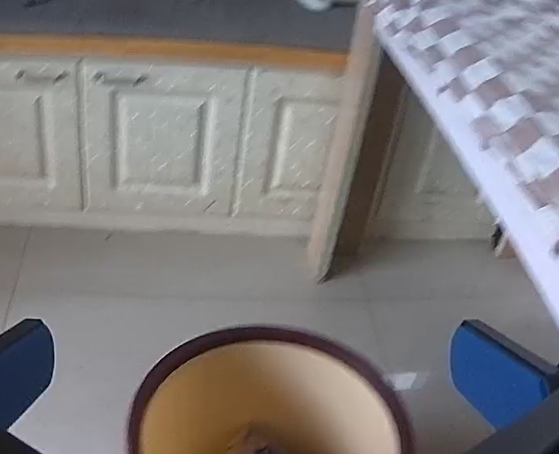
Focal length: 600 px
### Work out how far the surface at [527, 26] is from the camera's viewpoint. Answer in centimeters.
Estimated at 73.5 cm.

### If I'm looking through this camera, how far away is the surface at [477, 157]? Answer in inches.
Close to 23.9 in.

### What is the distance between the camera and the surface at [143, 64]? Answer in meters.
Maybe 1.151 m.

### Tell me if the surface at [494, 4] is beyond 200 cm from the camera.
no

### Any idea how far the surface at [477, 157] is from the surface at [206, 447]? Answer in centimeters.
About 43.4 cm, straight-line.

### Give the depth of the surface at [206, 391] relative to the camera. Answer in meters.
Estimated at 0.597 m.

